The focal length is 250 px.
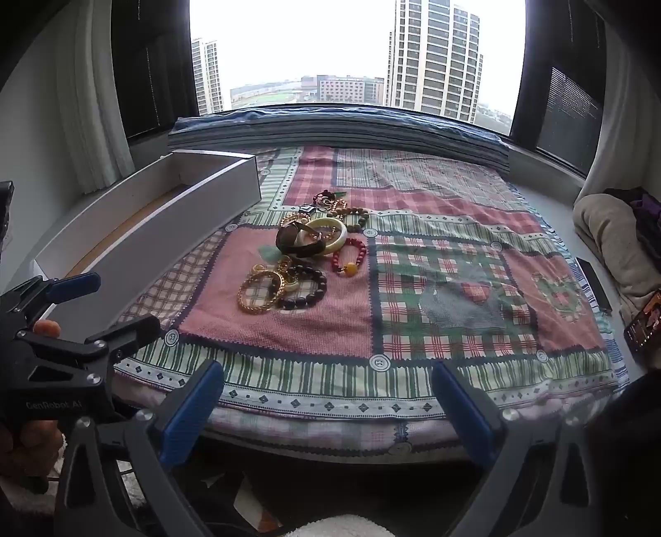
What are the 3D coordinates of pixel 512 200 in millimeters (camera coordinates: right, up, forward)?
(506, 233, 527)

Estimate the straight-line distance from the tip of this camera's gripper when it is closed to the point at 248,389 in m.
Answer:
0.156

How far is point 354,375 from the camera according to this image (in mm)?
253

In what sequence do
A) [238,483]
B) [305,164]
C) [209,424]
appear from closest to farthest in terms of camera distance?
[209,424] < [238,483] < [305,164]

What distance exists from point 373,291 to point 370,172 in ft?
1.248

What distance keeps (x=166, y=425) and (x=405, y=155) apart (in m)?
0.797

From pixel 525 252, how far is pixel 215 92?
1128 mm

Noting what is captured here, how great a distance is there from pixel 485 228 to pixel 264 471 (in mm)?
571

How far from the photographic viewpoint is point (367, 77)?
2.143 ft

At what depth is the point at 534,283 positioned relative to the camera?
0.340 metres

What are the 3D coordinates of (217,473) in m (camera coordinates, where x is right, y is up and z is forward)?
(-0.160, -0.276, 0.273)

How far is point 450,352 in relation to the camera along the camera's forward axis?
26.8 centimetres

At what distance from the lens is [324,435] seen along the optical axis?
214mm

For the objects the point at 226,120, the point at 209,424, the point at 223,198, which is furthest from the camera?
the point at 226,120

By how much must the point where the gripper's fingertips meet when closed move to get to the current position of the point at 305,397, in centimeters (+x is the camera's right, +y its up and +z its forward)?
(-2.2, -7.4, 10.7)

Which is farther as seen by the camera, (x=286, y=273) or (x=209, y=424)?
(x=286, y=273)

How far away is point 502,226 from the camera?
43.8 cm

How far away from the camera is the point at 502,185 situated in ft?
1.917

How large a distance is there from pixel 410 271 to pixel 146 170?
64.5 cm

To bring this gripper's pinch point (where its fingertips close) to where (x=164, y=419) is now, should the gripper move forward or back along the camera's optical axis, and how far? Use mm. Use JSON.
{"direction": "back", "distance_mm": 67}

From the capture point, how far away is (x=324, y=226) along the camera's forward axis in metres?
0.428

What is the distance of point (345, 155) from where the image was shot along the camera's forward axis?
0.654m

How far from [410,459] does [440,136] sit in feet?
2.691

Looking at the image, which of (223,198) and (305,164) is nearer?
(223,198)

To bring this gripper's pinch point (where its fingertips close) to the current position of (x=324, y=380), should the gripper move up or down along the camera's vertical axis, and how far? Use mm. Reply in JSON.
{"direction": "down", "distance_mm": 61}

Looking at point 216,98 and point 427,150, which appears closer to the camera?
point 427,150

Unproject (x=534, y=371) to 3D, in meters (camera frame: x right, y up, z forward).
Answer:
(0.274, -0.113, 0.236)
